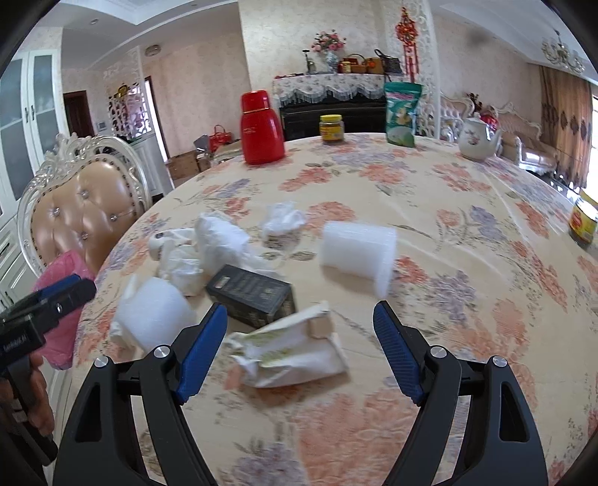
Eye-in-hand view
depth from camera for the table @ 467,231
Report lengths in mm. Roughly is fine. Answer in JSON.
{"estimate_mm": 295}

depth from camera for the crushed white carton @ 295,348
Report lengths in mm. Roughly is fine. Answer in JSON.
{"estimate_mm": 168}

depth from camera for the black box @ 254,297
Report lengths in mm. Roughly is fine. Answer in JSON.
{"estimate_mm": 199}

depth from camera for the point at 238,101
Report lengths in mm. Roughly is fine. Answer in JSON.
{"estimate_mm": 3253}

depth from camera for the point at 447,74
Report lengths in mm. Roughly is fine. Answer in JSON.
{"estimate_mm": 2185}

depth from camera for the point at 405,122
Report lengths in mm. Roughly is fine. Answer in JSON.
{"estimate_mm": 654}

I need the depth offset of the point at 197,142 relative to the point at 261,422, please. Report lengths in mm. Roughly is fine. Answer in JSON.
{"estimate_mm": 3345}

